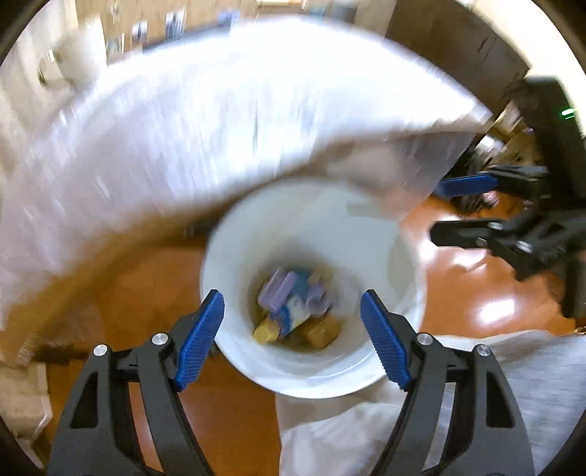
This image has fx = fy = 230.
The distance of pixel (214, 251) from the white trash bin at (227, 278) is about 47 mm.
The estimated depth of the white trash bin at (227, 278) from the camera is 264 mm.
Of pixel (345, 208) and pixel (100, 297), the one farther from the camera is pixel (100, 297).
